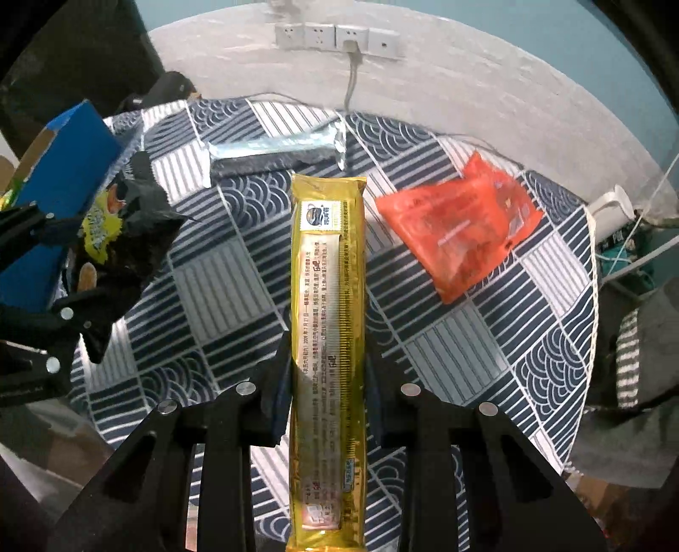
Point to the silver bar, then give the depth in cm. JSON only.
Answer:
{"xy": [276, 148], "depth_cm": 21.5}

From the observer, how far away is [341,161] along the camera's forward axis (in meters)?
0.232

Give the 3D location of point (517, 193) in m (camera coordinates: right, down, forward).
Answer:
(0.184, -0.079, 0.197)

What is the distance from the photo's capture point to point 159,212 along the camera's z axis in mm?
108

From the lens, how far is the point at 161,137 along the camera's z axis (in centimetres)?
24.7

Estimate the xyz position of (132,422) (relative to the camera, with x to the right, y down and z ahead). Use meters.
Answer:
(-0.171, 0.129, 0.153)

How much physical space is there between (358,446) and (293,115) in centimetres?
29.0

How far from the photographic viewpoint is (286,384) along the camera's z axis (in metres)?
0.084

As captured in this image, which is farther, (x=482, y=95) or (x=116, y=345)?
(x=482, y=95)

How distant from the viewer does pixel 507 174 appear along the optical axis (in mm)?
199

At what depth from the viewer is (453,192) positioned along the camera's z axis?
190mm

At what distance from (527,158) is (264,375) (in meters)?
0.934

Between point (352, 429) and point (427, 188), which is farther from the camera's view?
point (427, 188)

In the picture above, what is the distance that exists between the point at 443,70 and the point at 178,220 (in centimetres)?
72.0

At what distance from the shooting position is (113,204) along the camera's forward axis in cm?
10.4

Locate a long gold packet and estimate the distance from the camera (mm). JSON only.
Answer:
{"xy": [327, 297], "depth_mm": 101}

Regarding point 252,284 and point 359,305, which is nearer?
point 359,305

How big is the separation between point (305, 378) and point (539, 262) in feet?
0.819

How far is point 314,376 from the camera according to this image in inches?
3.61
